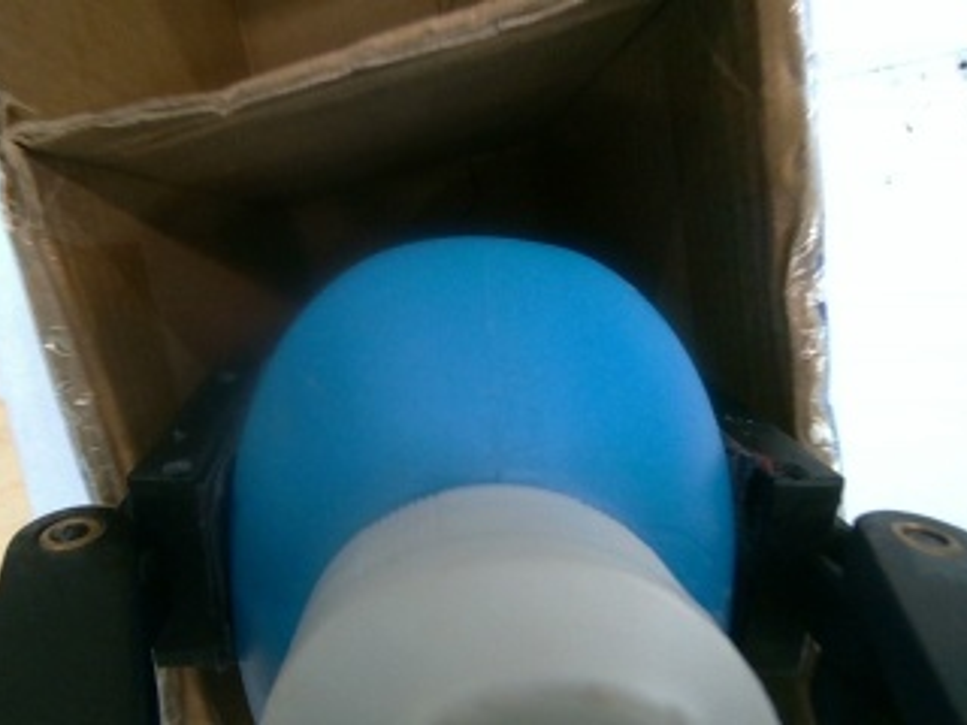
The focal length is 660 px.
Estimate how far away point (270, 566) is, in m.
0.073
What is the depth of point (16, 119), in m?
0.086
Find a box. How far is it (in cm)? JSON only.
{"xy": [630, 110], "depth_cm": 12.1}
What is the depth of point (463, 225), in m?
0.237
